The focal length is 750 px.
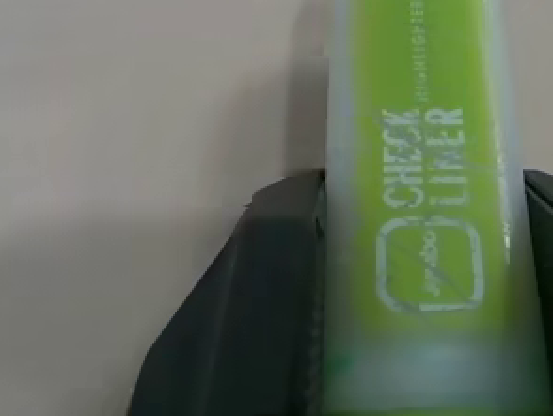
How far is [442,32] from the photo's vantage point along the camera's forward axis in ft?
0.325

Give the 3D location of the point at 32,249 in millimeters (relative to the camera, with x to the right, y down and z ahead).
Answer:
(-35, 6, 114)

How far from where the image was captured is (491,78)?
3.74 inches

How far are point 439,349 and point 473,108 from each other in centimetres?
3.2

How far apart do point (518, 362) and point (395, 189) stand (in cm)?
2.4

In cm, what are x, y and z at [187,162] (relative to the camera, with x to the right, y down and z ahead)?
(-1.4, -0.7, 11.8)

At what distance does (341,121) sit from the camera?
9.6cm

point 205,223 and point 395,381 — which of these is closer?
point 395,381

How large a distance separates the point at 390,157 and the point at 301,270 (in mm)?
25

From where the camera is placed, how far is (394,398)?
0.254 feet

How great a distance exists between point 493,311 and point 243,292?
2.8 centimetres

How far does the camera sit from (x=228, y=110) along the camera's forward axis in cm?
12.2

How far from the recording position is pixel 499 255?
0.082 m

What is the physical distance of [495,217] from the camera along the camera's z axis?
0.085 meters

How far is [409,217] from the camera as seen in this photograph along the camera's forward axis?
8.6 cm

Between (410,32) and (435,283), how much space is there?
0.122 ft

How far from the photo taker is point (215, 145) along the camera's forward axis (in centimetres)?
11.9

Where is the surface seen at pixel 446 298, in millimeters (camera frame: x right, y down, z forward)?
(19, 10, 81)
